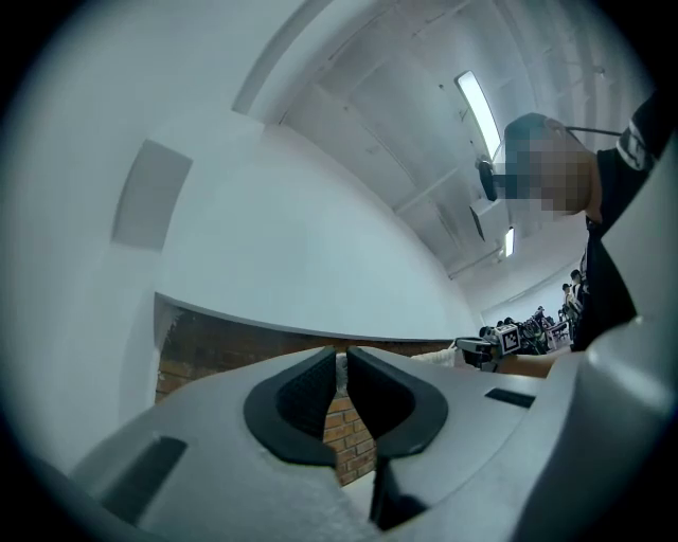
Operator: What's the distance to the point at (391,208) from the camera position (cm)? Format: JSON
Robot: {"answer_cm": 205.1}
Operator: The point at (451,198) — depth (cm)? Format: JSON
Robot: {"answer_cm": 203.0}
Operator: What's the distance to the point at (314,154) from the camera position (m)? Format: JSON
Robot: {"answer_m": 1.237}
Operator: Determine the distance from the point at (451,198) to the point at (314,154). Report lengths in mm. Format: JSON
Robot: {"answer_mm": 2094}
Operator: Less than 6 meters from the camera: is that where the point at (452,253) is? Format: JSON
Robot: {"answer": true}
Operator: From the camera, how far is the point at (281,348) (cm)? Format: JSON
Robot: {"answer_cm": 53.1}
